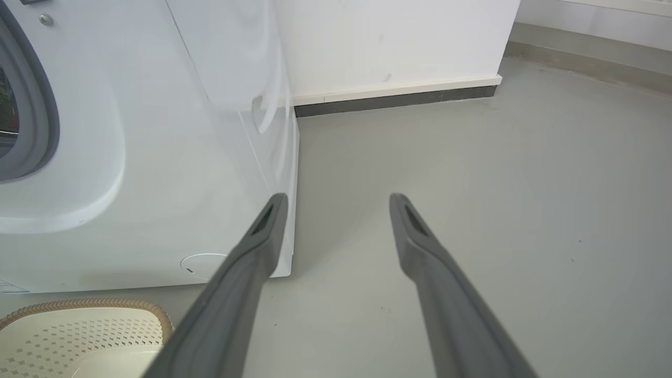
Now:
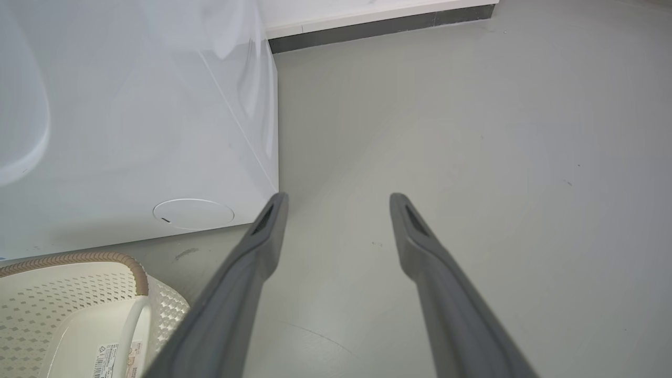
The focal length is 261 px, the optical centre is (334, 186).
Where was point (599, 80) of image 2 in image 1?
[597, 158]
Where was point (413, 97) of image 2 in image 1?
[422, 165]
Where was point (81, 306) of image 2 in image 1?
[95, 348]
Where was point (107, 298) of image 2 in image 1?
[122, 342]
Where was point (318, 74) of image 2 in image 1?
[336, 139]
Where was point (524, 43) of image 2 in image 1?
[525, 121]
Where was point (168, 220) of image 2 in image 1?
[191, 270]
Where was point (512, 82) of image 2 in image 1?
[514, 156]
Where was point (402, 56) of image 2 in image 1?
[413, 127]
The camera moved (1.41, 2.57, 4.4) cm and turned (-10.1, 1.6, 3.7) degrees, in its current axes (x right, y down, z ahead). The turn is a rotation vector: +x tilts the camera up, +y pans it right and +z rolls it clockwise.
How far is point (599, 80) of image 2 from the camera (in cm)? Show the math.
Same point in image 1: (597, 158)
Lens distortion: too large to triangulate
Depth by eye ≈ 60.4 cm
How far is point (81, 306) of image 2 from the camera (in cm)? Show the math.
Same point in image 1: (95, 348)
Lens distortion: too large to triangulate
Depth by eye ≈ 40.7 cm
